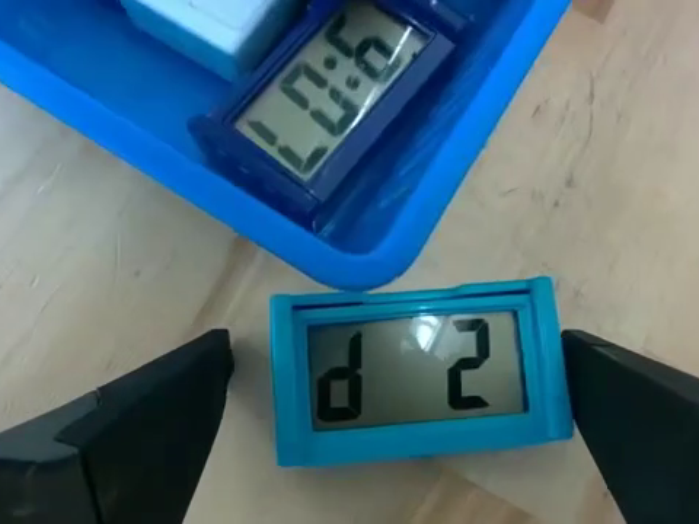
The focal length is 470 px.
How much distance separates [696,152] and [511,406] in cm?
9.0

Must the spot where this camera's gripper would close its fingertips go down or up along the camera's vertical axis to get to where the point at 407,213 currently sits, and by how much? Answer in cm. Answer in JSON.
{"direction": "up", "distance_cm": 2.7}

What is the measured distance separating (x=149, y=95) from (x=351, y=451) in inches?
3.79

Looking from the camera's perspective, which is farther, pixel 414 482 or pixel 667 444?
pixel 414 482

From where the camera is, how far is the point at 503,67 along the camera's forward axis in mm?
68

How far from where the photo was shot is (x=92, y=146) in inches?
4.58

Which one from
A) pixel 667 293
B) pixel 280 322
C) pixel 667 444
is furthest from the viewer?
pixel 667 293

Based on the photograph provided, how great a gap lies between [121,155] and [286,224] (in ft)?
0.077

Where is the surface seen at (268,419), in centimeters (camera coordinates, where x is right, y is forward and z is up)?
(-1.9, 10.9, -3.7)

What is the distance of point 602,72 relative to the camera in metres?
0.131

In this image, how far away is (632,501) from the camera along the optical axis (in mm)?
82

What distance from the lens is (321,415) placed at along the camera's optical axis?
0.099m

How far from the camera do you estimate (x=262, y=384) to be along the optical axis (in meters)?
0.110

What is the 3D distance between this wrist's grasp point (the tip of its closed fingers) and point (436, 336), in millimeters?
11

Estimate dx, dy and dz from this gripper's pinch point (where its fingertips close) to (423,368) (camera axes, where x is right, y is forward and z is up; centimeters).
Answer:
(0.4, -0.8, -0.3)

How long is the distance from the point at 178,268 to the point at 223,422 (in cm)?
3.8

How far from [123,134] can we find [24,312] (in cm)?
7.3

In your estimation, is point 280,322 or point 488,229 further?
point 488,229

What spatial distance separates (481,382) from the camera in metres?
0.101

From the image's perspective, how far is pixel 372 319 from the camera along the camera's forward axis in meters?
0.102

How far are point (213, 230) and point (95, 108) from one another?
0.180 feet

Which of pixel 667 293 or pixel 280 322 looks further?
pixel 667 293

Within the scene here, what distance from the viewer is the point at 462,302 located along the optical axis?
0.104 m

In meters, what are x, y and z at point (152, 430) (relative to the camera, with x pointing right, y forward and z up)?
(-0.030, 0.072, -0.026)

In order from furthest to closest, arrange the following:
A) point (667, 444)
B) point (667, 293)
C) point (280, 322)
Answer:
point (667, 293)
point (280, 322)
point (667, 444)

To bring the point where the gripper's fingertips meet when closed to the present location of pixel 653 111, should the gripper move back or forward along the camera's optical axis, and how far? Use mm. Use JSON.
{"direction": "forward", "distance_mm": 20}

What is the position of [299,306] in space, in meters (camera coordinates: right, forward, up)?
(-0.011, 0.101, -0.009)
